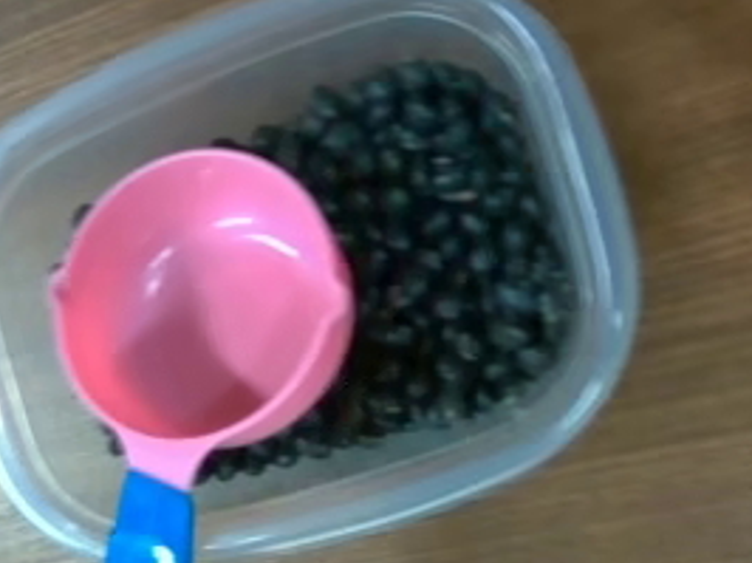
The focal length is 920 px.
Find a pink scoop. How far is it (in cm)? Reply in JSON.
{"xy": [199, 284], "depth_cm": 24.7}
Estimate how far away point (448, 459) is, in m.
0.202
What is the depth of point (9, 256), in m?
0.240
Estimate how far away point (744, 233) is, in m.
0.245
